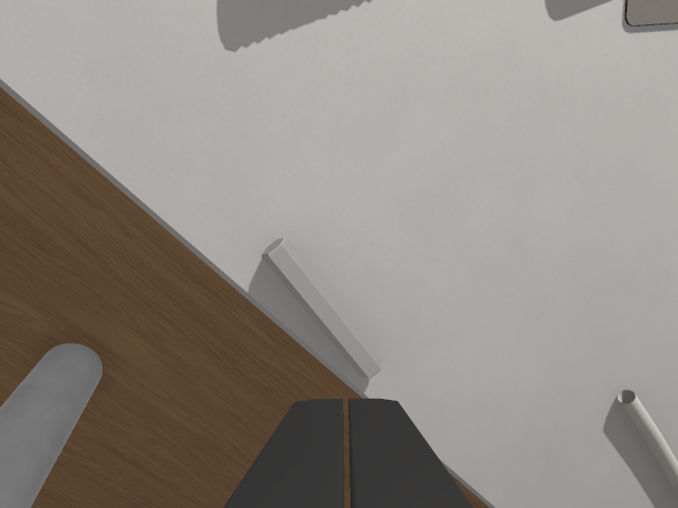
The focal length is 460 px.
1. Estimate the camera's range to pixel (x=626, y=326). Answer in a sentence.
Measured from the camera, pixel (x=626, y=326) is 16.9 cm away.
2. If you stretched a string from pixel (x=508, y=320) straight to pixel (x=341, y=175), how long would it be? Answer in a sentence.
Pixel (x=508, y=320) and pixel (x=341, y=175) sit about 7.7 cm from each other.
3. What's the distance between pixel (x=177, y=295) and pixel (x=8, y=190)? Answer in a sentence.
Pixel (x=177, y=295) and pixel (x=8, y=190) sit about 27.4 cm from each other.
4. Along the viewing direction, how far away is pixel (x=8, y=190)? Answer in a sentence.
Pixel (x=8, y=190) lies at roughly 64.9 cm from the camera.
5. Based on this photo, what's the distance between pixel (x=314, y=270) and pixel (x=626, y=326)? Answer in a sentence.
Measured point to point, pixel (x=314, y=270) and pixel (x=626, y=326) are 11.9 cm apart.
6. Note to self: check how much farther pixel (x=177, y=295) is from the camera than pixel (x=508, y=320). Answer in a sentence.
The depth of pixel (x=177, y=295) exceeds that of pixel (x=508, y=320) by 58.1 cm.
7. How far off is pixel (x=314, y=270) from whoever took this picture? Answer in a sentence.
The camera sees pixel (x=314, y=270) at a depth of 13.8 cm.
8. Give me the depth of pixel (x=523, y=360). Answer in a sentence.
From the lens, pixel (x=523, y=360) is about 16.3 cm away.
